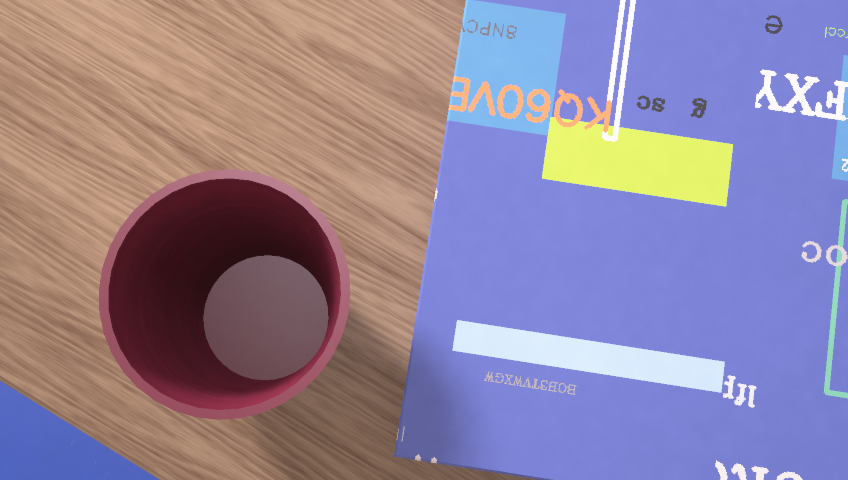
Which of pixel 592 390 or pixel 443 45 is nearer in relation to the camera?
pixel 592 390

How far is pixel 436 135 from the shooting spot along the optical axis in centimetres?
44.7

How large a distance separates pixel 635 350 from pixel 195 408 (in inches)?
6.01

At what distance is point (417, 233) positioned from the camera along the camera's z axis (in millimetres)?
440

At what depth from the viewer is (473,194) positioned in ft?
1.27

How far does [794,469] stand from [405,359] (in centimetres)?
15.2

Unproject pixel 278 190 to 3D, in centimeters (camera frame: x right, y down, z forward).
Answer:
(-4.7, -1.6, 34.7)

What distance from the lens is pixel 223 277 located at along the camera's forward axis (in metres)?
0.43

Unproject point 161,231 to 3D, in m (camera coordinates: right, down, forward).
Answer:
(-0.089, -0.003, 0.365)

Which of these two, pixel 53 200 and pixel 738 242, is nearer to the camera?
pixel 738 242

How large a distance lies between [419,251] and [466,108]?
0.237ft

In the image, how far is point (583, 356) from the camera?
1.241 feet

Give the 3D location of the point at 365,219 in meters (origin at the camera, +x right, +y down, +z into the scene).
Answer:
(-0.024, -0.008, 0.441)

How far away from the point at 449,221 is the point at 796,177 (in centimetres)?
12.7

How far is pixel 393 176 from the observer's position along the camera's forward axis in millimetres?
444

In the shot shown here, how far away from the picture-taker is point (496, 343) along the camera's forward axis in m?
0.38

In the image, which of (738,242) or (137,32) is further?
(137,32)

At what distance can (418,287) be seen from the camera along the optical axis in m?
0.44

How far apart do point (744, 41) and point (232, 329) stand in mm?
226

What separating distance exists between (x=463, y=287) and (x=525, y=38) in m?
0.10

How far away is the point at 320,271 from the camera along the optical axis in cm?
40.7
